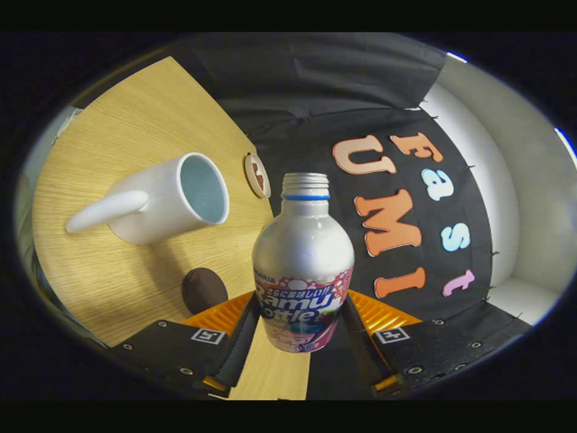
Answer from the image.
Operator: Can the hand, opened 10 cm, get around the bottle at (x=303, y=264)? True or false?
Robot: True
Operator: What depth does the camera see the bottle at (x=303, y=264) at, in cm?
Robot: 10.0
